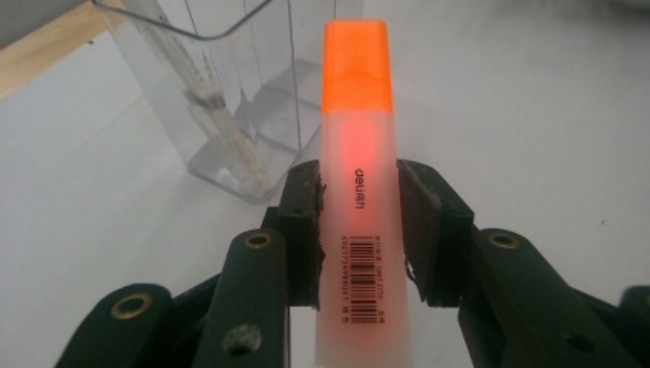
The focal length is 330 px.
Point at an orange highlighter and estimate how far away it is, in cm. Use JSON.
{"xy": [362, 318], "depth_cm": 7.9}
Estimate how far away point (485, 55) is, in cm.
27.1
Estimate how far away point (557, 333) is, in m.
0.05
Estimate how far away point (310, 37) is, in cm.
15.7
